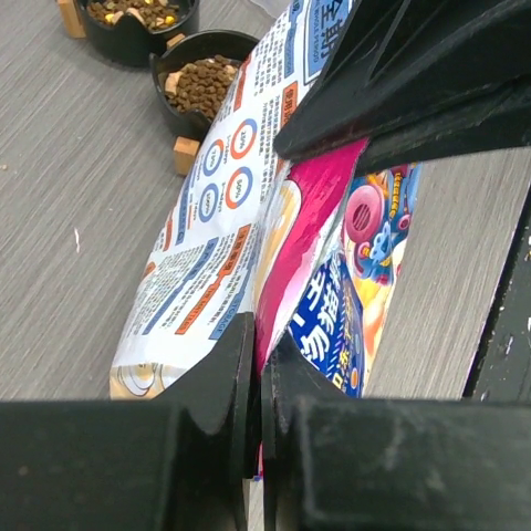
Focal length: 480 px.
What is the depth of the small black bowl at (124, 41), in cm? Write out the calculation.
True size: about 10.9 cm
Edge pixels: (86, 33), (191, 33)
Size in the image = 191 - 86 = 105 px
Depth = focal length * true size / size in the image = 480 * 10.9 / 105 = 49.8 cm
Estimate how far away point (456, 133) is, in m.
0.13
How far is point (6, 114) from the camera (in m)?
0.48
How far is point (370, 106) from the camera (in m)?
0.13
